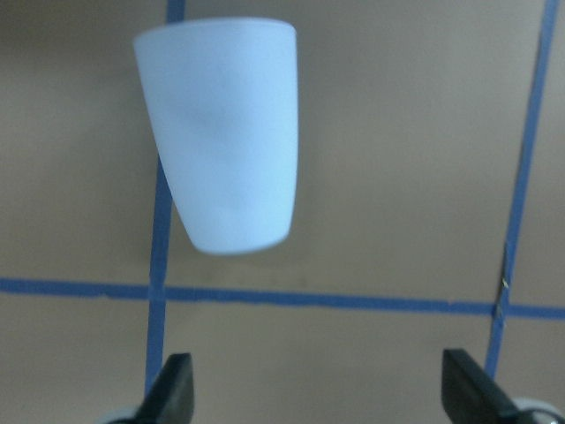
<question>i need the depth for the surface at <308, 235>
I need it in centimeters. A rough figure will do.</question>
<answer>Around 30 centimetres.</answer>
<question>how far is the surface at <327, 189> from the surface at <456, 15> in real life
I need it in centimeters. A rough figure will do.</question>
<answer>Around 16 centimetres.</answer>
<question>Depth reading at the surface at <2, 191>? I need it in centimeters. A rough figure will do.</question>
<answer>Around 27 centimetres.</answer>
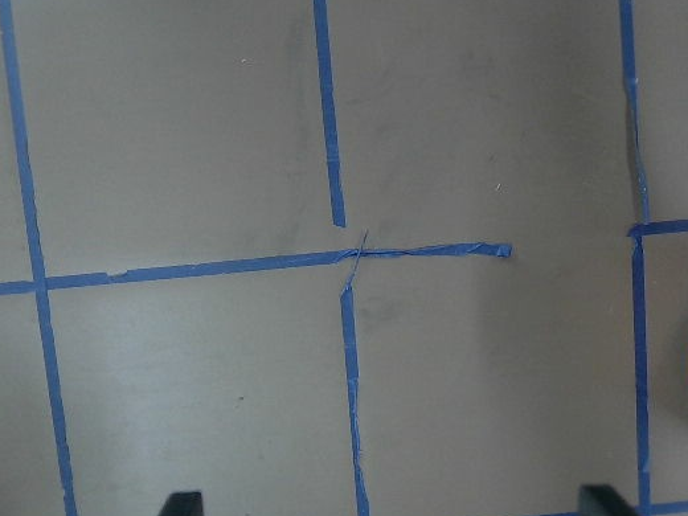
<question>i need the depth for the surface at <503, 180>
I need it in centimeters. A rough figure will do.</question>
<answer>Around 49 centimetres.</answer>
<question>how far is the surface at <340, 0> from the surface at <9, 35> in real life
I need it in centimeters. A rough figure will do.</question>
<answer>Around 25 centimetres.</answer>
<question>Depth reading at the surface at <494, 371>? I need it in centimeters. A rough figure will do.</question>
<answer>Around 50 centimetres.</answer>
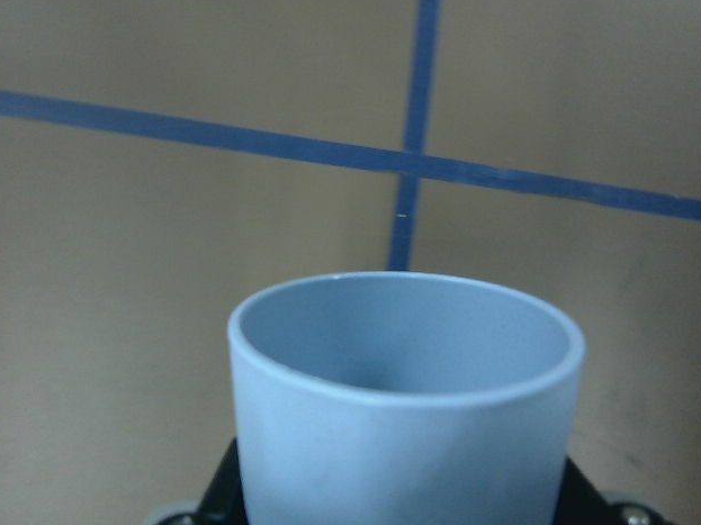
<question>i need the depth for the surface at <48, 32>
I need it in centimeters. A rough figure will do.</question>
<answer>Around 20 centimetres.</answer>
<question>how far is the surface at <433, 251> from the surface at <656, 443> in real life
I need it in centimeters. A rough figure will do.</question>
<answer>Around 15 centimetres.</answer>
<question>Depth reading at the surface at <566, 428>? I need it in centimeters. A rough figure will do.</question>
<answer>Around 13 centimetres.</answer>
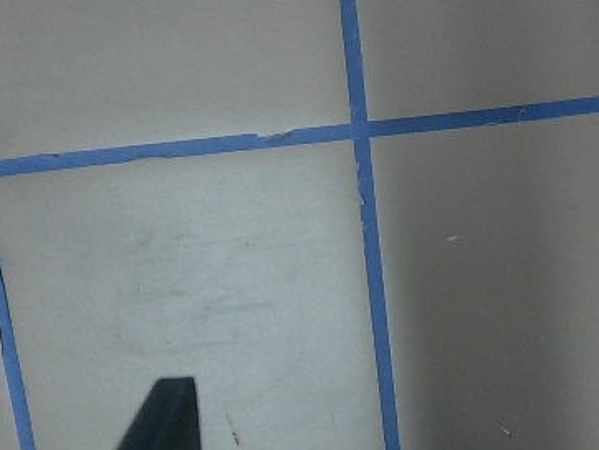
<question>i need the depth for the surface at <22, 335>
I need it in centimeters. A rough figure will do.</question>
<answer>Around 52 centimetres.</answer>
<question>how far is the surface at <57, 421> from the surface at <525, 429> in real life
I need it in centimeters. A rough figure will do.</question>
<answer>Around 31 centimetres.</answer>
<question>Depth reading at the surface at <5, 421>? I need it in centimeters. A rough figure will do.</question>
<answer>Around 53 centimetres.</answer>
